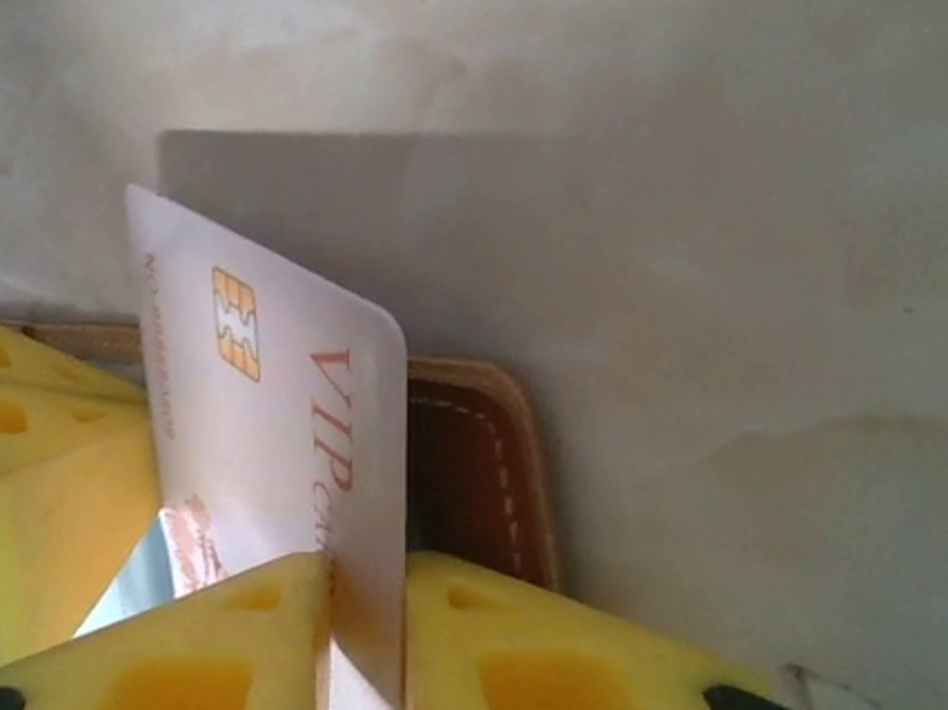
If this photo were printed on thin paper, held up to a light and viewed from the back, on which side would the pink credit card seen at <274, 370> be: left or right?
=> right
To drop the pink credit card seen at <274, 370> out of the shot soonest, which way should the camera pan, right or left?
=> right
